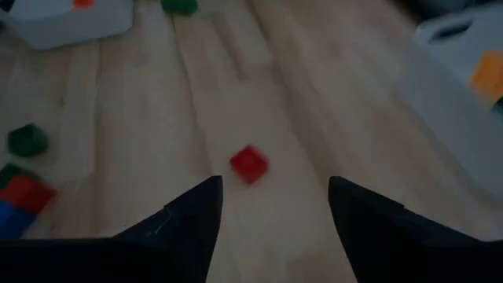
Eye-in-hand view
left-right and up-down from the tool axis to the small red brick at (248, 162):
left by 0.7 inches, down by 2.4 inches
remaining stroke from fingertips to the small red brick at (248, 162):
6.2 inches
